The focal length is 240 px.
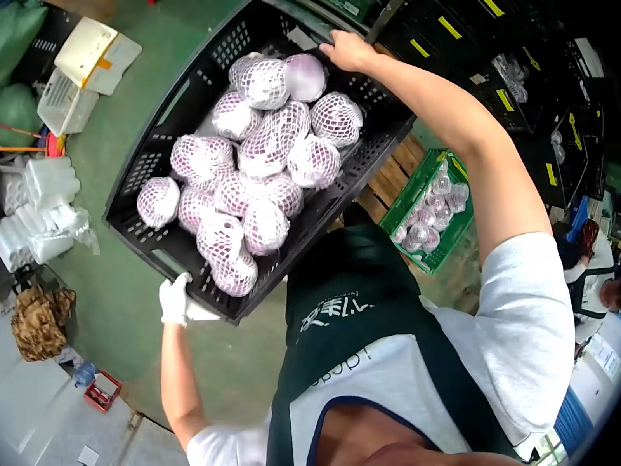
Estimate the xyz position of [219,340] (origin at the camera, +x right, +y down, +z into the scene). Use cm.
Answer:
(-68.1, 83.2, 160.4)

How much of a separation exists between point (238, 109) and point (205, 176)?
16.3 cm

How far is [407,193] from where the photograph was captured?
122.0 cm

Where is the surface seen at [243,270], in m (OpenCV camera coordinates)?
(-0.144, 0.083, 0.502)

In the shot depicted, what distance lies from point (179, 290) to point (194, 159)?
10.84 inches

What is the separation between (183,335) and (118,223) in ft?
0.938

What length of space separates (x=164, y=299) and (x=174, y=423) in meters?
0.255

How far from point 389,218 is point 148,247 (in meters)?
1.136

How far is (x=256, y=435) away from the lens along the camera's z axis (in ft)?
0.615

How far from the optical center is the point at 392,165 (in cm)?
126.9

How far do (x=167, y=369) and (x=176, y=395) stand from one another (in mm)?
56

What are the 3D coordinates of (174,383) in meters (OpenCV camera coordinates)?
(-0.236, 0.276, 0.316)

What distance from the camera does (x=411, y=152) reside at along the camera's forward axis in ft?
4.103

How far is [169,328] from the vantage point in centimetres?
37.5

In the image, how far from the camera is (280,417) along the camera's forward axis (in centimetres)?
21.6

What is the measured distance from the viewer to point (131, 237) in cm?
41.0

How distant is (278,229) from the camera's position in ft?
1.555

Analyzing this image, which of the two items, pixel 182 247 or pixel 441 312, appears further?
pixel 182 247

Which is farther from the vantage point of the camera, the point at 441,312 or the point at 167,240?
the point at 167,240

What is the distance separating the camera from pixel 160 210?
18.33 inches
